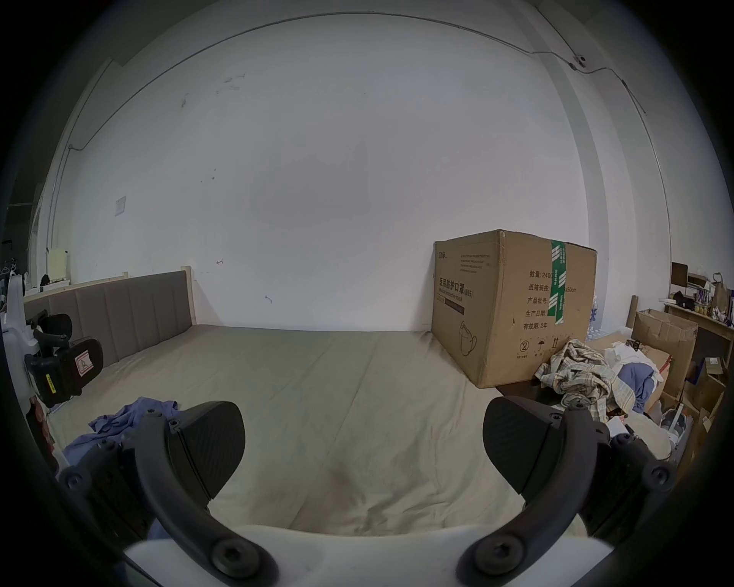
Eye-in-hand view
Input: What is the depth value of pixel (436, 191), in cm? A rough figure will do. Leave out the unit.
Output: 106
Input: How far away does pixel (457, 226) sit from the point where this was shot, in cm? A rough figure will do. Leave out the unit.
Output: 109
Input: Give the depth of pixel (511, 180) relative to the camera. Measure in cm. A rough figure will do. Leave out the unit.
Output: 102
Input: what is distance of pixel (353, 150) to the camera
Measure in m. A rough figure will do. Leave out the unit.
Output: 1.02
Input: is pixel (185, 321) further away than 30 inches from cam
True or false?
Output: true
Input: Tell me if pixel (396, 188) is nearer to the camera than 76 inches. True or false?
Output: true
